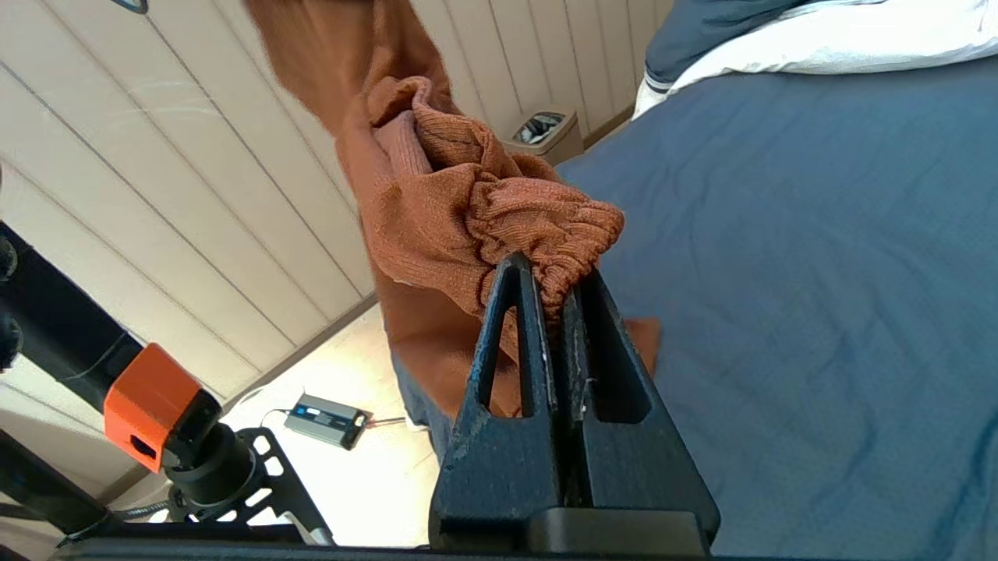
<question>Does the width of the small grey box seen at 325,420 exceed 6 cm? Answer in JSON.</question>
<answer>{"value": true}</answer>
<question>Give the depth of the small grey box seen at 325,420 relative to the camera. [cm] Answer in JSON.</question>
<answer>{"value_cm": 138.5}</answer>
